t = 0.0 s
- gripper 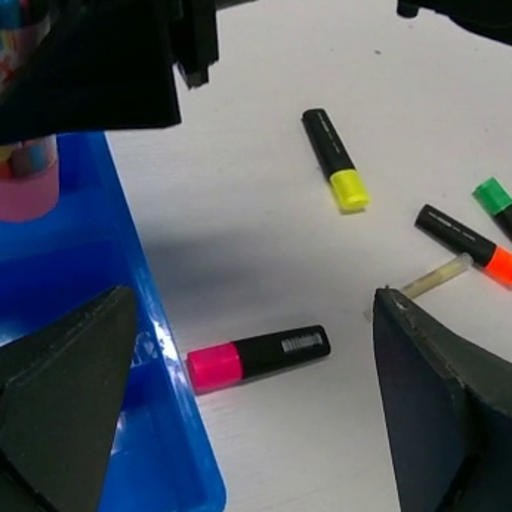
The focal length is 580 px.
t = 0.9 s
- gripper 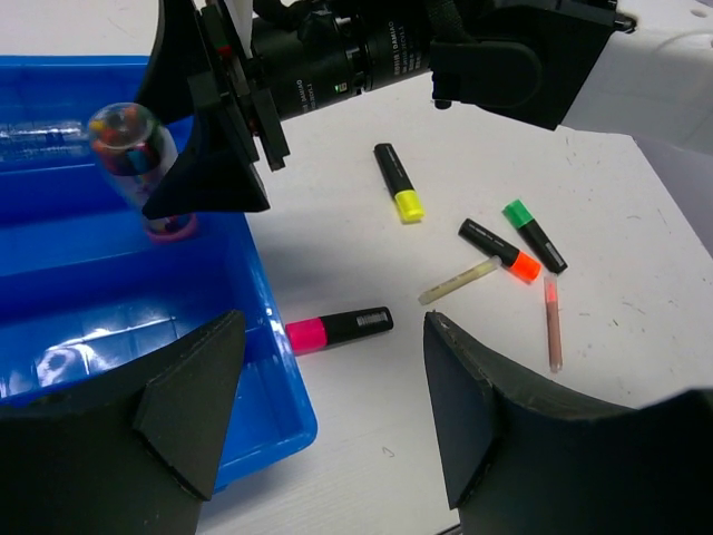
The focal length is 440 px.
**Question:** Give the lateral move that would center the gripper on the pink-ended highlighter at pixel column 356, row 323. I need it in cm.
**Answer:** Right 1.3 cm.

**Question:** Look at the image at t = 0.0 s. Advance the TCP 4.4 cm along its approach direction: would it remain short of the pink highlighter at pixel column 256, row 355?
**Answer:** Yes.

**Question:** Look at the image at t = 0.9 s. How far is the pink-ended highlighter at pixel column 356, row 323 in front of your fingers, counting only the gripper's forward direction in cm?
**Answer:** 13.9 cm.

